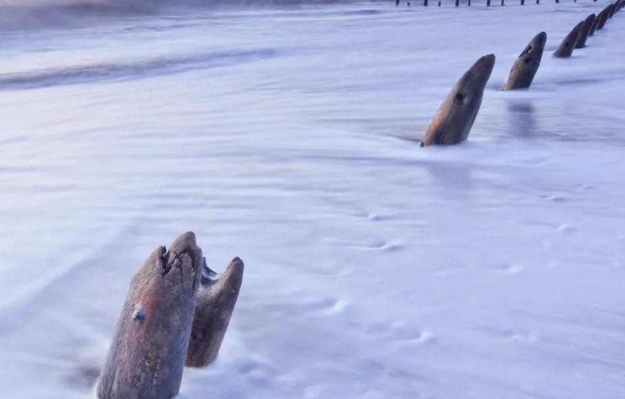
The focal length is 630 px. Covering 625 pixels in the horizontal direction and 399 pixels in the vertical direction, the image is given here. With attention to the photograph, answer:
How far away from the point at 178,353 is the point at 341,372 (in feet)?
2.56

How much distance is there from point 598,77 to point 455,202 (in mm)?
6984

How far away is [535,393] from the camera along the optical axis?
2.39 m

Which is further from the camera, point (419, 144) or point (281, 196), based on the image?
point (419, 144)

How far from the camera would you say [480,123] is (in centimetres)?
690

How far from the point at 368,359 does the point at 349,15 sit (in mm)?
36642

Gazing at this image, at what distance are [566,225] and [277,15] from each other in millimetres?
34187

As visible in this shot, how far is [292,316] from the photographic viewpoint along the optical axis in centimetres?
288

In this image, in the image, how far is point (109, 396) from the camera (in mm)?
2061

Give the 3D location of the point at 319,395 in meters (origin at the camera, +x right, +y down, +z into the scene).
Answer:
(0.02, 0.72, 2.34)

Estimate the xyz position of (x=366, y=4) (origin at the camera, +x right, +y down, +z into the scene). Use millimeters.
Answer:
(5215, -19002, 60902)

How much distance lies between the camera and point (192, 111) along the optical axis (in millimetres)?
8085

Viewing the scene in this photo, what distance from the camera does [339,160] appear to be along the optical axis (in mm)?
5447

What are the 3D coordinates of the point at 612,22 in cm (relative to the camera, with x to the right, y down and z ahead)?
(1077, -637, 2321)

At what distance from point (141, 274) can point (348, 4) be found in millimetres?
59034

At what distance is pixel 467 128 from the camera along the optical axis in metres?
5.80

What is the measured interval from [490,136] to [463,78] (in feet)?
3.28

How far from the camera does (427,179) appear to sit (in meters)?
4.92

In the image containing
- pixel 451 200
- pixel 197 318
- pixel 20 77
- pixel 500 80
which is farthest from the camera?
pixel 20 77

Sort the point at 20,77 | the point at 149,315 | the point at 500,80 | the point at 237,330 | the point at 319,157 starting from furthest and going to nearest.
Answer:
1. the point at 20,77
2. the point at 500,80
3. the point at 319,157
4. the point at 237,330
5. the point at 149,315

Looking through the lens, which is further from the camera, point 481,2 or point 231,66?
point 481,2

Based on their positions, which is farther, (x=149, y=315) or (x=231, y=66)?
(x=231, y=66)

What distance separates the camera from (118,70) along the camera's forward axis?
12890 mm
